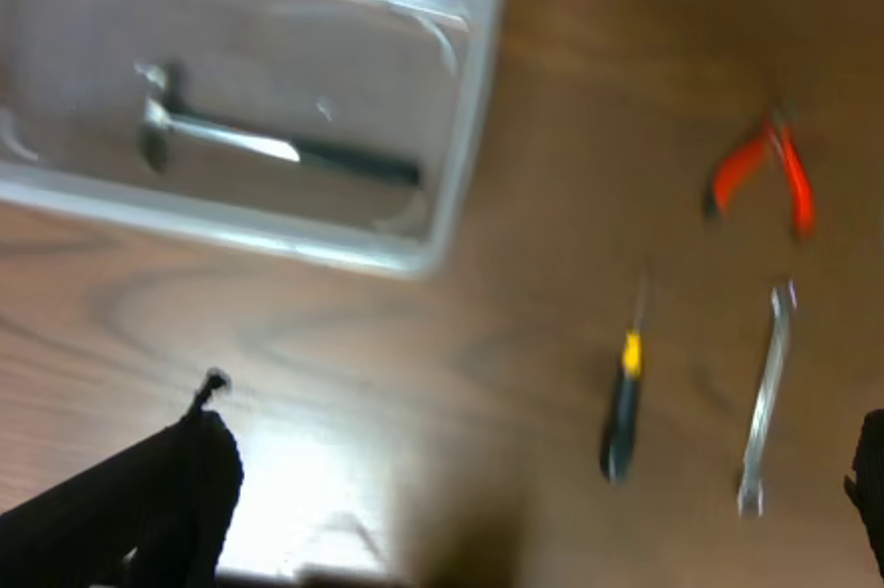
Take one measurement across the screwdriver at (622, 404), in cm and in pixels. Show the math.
True size: about 14.0 cm
Edges: (612, 481), (640, 285)
Size in the image = sqrt((640 - 612)^2 + (481 - 285)^2) = 198 px
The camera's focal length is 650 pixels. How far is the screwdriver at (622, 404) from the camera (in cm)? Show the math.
Distance from the camera = focal length * true size / size in the image = 650 * 14.0 / 198 = 46.0 cm
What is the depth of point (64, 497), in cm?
6.6
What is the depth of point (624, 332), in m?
0.460
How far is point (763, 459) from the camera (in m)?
0.472
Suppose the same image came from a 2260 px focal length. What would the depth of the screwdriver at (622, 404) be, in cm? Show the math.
Distance from the camera = focal length * true size / size in the image = 2260 * 14.0 / 198 = 159.8 cm
